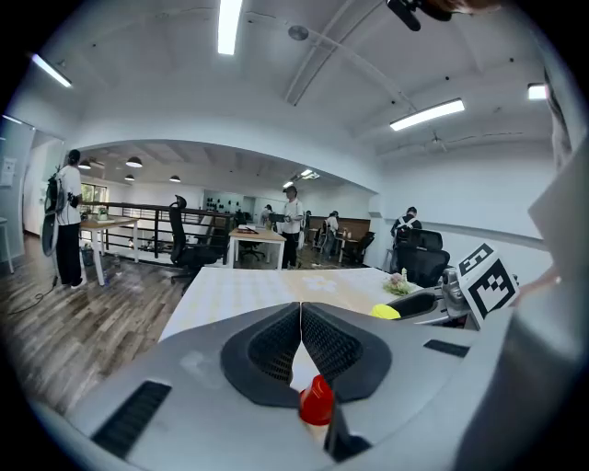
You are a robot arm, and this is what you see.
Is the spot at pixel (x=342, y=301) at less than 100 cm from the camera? yes
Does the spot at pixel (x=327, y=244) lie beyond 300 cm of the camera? yes
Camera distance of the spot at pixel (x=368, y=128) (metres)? 2.283 m
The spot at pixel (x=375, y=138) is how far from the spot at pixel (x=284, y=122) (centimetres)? 214.2 cm
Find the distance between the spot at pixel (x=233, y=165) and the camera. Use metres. 4.502 m
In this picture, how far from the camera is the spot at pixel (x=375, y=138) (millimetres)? 2655 mm
